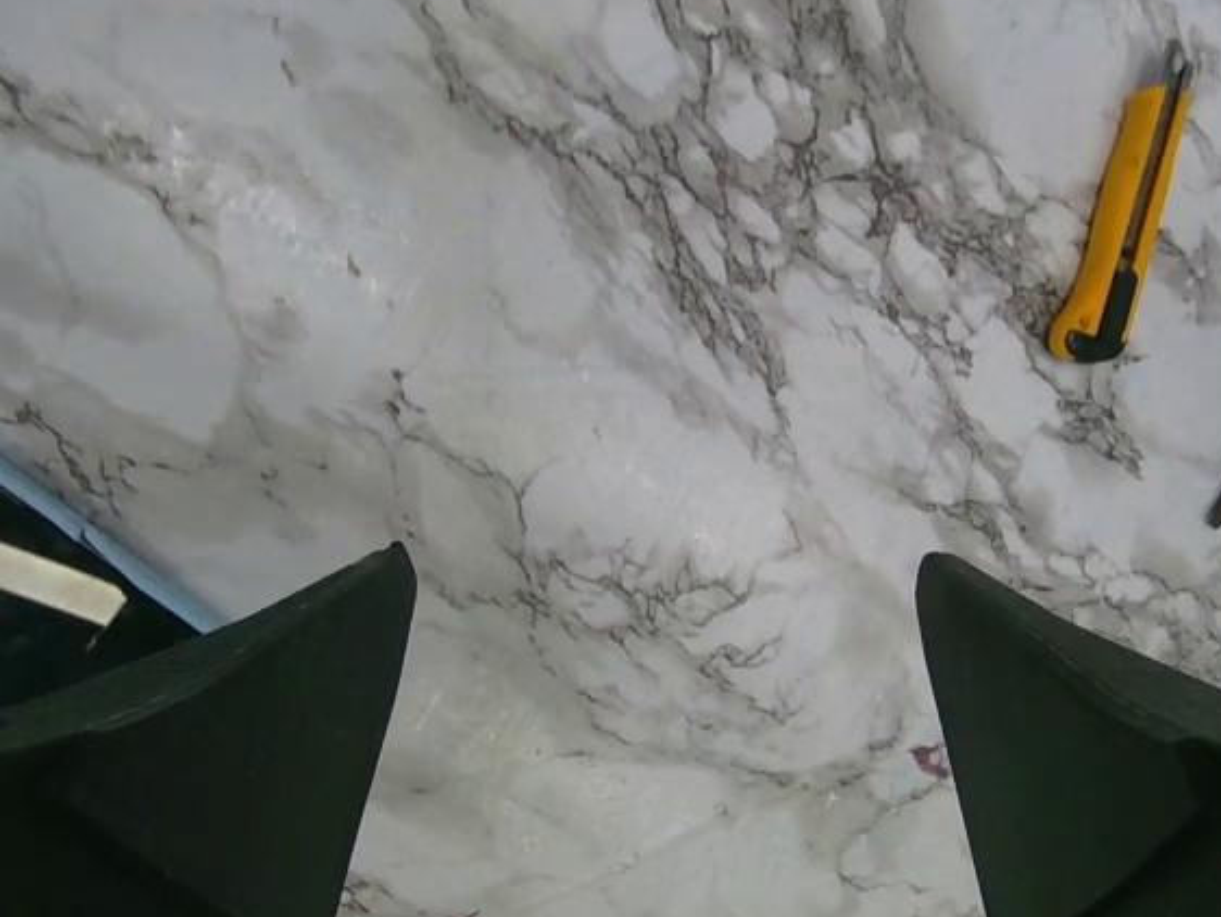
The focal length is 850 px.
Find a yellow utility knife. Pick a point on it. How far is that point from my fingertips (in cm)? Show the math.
Where the fingertips would meet: pixel (663, 570), depth ~ 14.9 cm
Yellow utility knife: pixel (1093, 322), depth ~ 35.6 cm
Ahead = object depth - fingertip depth = 35.6 - 14.9 = 20.7 cm
Right of the fingertips ~ 17.1 cm
Down from the fingertips ~ -7.8 cm
Distance = sqrt(ahead**2 + right**2 + down**2) = sqrt(20.7**2 + 17.1**2 + (-7.8)**2) = 28.0 cm
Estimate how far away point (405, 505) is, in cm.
26.2
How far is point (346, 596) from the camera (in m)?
0.121
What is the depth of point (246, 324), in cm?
23.7
